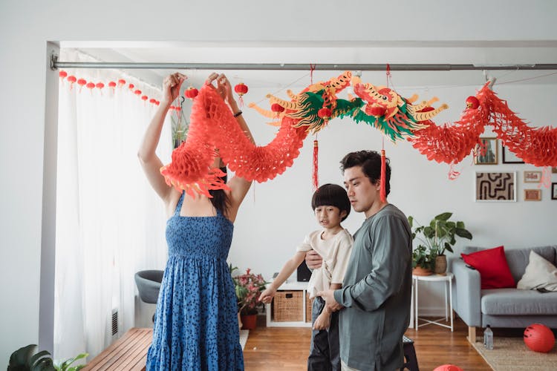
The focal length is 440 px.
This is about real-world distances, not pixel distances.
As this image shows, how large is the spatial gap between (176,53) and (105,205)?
1.48 m

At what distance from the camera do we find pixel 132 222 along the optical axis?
152 inches

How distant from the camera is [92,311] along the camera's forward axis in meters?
3.31

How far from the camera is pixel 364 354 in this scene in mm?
1681

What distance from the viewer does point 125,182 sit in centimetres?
375

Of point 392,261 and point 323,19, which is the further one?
point 323,19

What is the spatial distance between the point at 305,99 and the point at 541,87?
182 inches

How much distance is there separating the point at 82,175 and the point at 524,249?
4.58m

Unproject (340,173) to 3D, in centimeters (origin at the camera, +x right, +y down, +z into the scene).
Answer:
(73, -14, 524)

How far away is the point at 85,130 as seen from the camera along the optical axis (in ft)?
10.6

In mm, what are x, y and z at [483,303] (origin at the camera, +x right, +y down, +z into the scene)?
(1961, 1124, 4246)

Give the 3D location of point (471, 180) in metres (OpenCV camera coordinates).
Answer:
(2.30, -0.06, 5.30)

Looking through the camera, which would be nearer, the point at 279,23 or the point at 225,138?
the point at 225,138

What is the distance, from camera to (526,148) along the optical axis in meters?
1.99

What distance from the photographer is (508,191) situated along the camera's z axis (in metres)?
5.22

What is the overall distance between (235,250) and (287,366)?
6.40ft

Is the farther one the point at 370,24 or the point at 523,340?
the point at 523,340

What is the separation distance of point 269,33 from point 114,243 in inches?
92.1

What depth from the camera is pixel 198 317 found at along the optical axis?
1.62m

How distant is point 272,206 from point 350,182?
3.58m

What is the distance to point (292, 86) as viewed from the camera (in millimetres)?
5293

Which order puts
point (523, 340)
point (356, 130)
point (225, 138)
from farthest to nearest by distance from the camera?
point (356, 130), point (523, 340), point (225, 138)

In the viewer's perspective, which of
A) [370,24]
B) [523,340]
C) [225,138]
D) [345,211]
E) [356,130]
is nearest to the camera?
[225,138]
